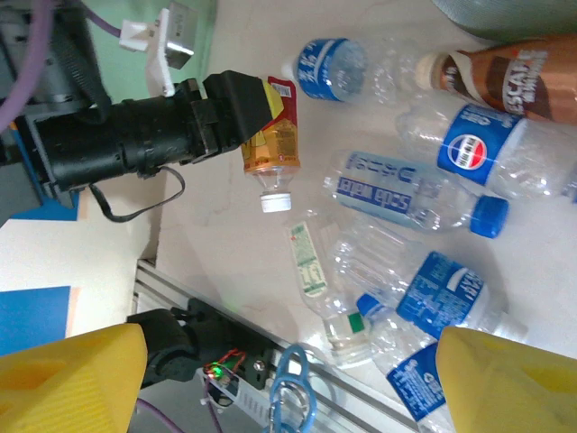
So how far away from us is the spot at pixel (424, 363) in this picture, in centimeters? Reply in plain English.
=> In camera coordinates, the spot at pixel (424, 363) has a depth of 28.7 cm.
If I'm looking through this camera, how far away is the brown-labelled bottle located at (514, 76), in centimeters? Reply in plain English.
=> Seen from the camera, the brown-labelled bottle located at (514, 76) lies at a depth of 24.8 cm.
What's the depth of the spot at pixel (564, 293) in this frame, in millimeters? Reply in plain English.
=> From where the picture was taken, the spot at pixel (564, 293) is about 267 mm away.
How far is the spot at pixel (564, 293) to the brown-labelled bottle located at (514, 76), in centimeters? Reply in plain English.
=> In the real scene, the spot at pixel (564, 293) and the brown-labelled bottle located at (514, 76) are separated by 16.7 cm, point to point.
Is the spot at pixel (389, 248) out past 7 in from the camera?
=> Yes
